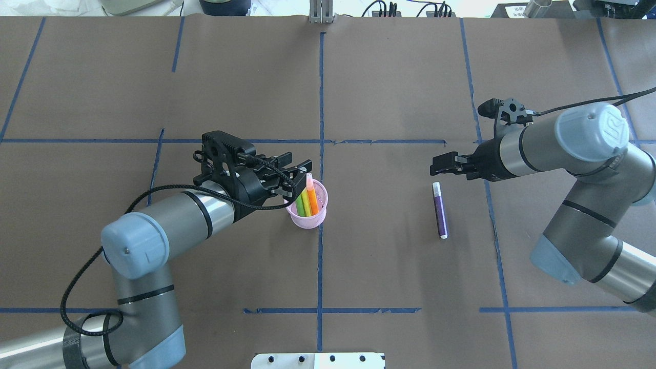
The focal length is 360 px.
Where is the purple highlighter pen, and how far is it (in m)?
(438, 204), 0.833 m
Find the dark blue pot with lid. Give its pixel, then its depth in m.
(210, 7), 1.109 m
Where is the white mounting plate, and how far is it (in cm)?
(261, 360), 71.0 cm
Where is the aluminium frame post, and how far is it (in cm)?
(320, 11), 99.5 cm
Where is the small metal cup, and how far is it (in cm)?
(534, 8), 107.6 cm
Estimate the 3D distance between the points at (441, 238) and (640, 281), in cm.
37.1
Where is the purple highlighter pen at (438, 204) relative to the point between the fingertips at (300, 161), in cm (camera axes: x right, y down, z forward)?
30.8, 9.0, 17.3
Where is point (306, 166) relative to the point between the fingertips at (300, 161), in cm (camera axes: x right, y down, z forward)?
1.3, 1.2, -3.1
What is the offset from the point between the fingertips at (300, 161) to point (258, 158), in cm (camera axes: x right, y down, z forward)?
-7.2, -0.3, -2.6
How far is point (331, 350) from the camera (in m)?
0.721
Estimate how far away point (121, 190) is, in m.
0.846
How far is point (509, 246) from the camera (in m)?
0.808
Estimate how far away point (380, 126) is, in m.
0.914
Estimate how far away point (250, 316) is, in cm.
75.4
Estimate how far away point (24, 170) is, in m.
0.858
